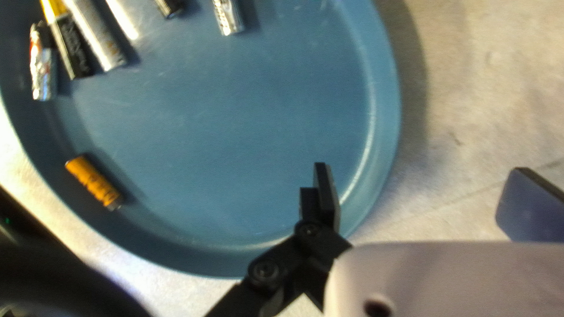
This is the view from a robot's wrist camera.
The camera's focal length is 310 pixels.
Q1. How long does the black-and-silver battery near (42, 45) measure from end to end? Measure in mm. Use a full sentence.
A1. The longest side of the black-and-silver battery near (42, 45) is approximately 50 millimeters.

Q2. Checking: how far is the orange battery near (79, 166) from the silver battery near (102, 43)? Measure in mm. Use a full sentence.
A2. The distance from the orange battery near (79, 166) to the silver battery near (102, 43) is 95 millimeters.

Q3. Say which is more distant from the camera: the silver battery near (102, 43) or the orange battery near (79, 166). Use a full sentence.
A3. As for the silver battery near (102, 43) and the orange battery near (79, 166), the farther away is the orange battery.

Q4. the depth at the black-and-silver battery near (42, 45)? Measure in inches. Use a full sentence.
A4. The depth of the black-and-silver battery near (42, 45) is 7 inches.

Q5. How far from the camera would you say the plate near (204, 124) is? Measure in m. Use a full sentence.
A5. The z-distance from the camera to the plate near (204, 124) is 0.21 meters.

